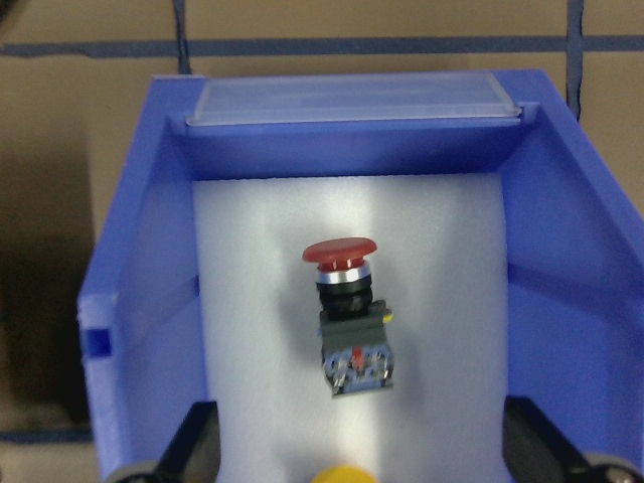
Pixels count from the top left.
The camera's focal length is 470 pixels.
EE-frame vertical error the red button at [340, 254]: up: 1.7 in
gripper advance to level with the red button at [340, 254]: 3.1 in
